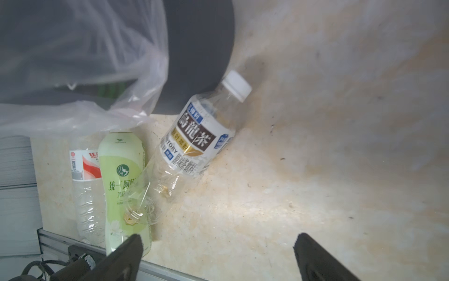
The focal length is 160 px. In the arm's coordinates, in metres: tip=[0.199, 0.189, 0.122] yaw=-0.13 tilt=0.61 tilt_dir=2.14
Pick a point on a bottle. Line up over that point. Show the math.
Bottle: at (197, 141)
Where the gripper would land: (258, 187)
Offset right in the image ≈ -0.050 m
Offset up in the image ≈ 0.053 m
Image right, in the arm's axes = (cos(yaw), sin(yaw)) = (cos(-0.13), sin(-0.13)) = (0.992, -0.130)
Image up, in the arm's axes = (-sin(yaw), cos(yaw)) = (0.130, 0.992)
Move = offset right · image right + offset up · image up = -0.050 · (0.992, -0.130) + 0.053 · (0.130, 0.992) = (-0.043, 0.059) m
Goal = tip + move = (0.199, 0.189) + (-0.043, 0.059) = (0.156, 0.248) m
Distance to move = √((-0.043)² + 0.059²) = 0.073 m
Already lined up (within 0.02 m)? 0.073 ≥ 0.02, so no
